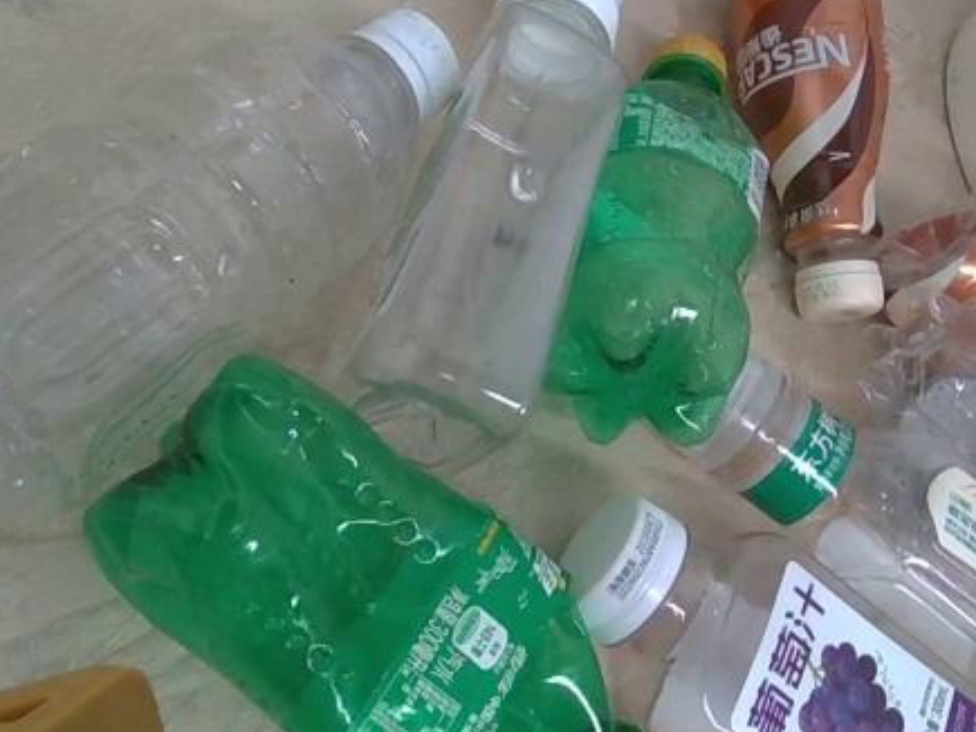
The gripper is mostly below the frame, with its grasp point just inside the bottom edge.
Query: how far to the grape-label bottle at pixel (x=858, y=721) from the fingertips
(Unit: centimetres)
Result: ~18.7 cm
